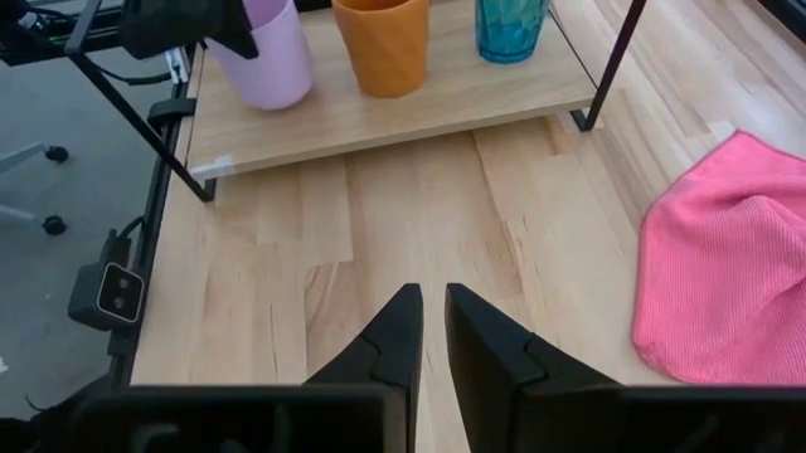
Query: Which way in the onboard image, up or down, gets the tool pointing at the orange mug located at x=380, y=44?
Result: up
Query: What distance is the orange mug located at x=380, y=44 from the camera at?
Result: 348 millimeters
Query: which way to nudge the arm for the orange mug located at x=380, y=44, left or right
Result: left
